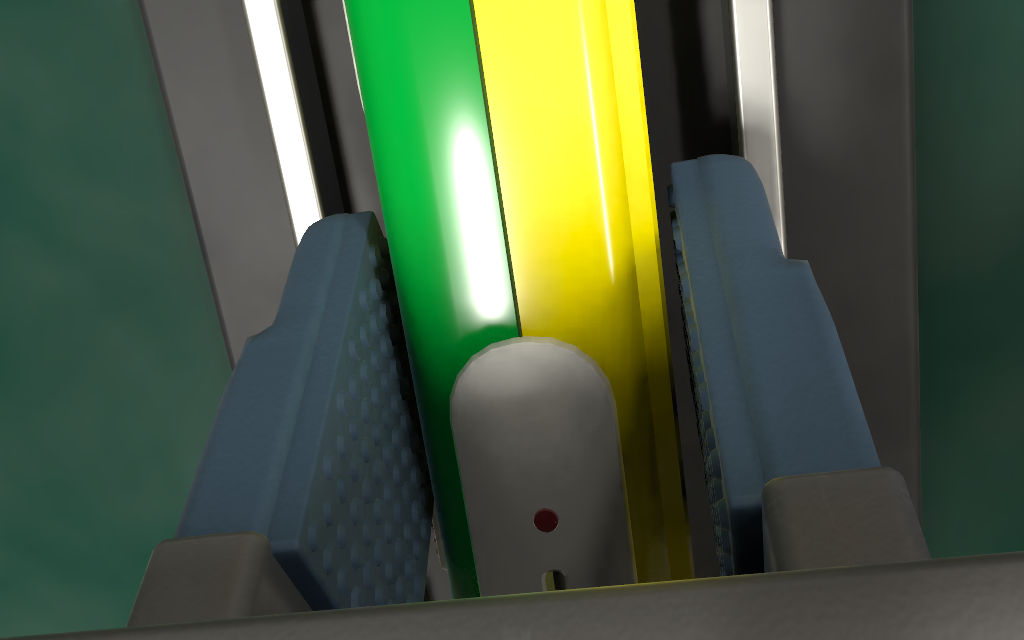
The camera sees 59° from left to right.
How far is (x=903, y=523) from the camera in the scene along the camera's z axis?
0.071 meters

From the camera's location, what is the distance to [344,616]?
0.070 m

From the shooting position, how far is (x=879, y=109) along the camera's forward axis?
13.9 centimetres

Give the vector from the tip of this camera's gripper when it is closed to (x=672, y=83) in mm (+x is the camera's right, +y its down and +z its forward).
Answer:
(20, -32, 10)

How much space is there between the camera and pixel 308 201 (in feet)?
0.469

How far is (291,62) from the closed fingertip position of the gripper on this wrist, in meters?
0.051

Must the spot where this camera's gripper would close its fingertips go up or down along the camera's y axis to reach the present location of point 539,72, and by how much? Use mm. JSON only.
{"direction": "up", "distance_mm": 23}

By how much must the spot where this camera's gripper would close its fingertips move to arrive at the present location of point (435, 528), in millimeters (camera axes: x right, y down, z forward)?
(-16, 35, 5)

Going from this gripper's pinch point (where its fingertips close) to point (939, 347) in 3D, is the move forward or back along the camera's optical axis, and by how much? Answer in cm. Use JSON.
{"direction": "forward", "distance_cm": 2.6}

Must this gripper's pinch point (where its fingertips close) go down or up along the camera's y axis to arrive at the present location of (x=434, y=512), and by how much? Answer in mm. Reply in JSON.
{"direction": "down", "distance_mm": 33}

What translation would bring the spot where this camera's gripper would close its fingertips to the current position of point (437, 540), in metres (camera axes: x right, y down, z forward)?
(-0.016, 0.037, 0.005)

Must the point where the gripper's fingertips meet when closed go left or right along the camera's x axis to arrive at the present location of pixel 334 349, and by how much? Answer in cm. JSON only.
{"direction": "left", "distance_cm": 2.5}

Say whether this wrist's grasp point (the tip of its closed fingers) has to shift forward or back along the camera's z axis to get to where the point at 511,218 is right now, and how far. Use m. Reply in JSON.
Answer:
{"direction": "back", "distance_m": 0.025}

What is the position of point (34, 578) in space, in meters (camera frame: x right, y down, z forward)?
(-0.102, 0.055, 0.196)

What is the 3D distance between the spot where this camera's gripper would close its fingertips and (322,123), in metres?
0.047

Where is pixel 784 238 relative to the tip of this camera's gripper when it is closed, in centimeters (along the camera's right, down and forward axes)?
(3.6, -0.8, 0.5)

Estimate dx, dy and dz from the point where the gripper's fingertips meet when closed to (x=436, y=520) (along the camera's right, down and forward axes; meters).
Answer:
(-0.016, 0.034, 0.004)
